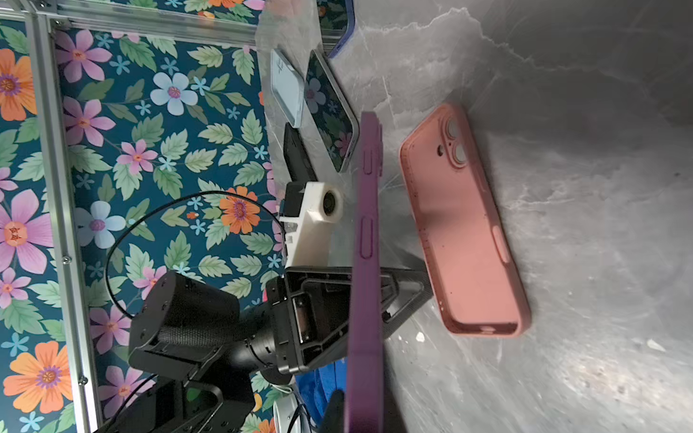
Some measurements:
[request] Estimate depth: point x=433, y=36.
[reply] Its depth is about 235 mm.
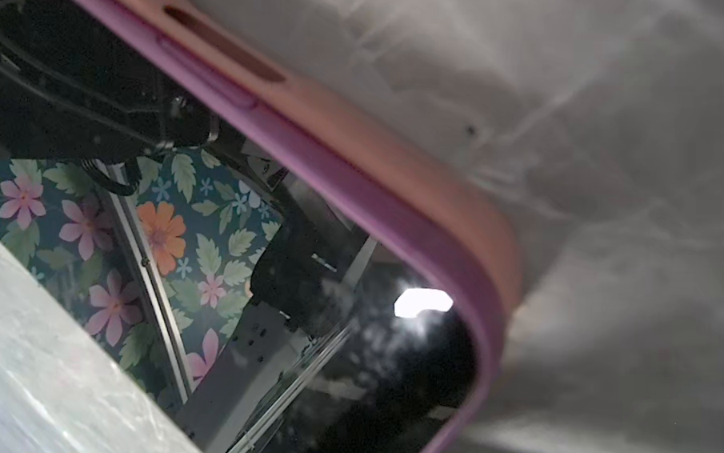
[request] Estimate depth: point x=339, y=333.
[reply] Its depth is about 82 mm.
